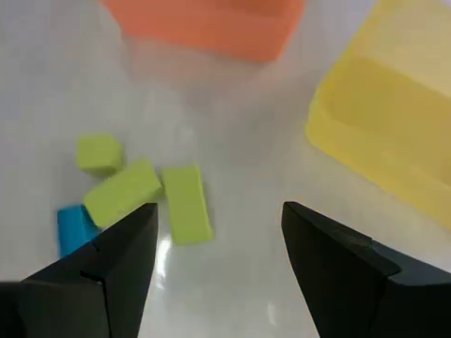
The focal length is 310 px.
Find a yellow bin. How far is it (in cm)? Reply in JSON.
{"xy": [405, 117], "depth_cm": 26.7}
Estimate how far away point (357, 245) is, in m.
0.074
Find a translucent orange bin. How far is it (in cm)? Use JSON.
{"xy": [241, 28], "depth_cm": 24.9}
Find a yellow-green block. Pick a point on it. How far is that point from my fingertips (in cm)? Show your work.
Where the fingertips would meet: pixel (228, 219), depth ~ 10.9 cm
Yellow-green block: pixel (132, 188), depth ~ 24.0 cm
Forward = object depth - fingertip depth = 24.0 - 10.9 = 13.1 cm
Right of the fingertips ~ -6.3 cm
Down from the fingertips ~ -0.2 cm
Straight-line distance = sqrt(forward**2 + right**2 + down**2) = sqrt(13.1**2 + (-6.3)**2 + (-0.2)**2) = 14.5 cm
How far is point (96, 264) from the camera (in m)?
0.063
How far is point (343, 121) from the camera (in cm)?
26.9
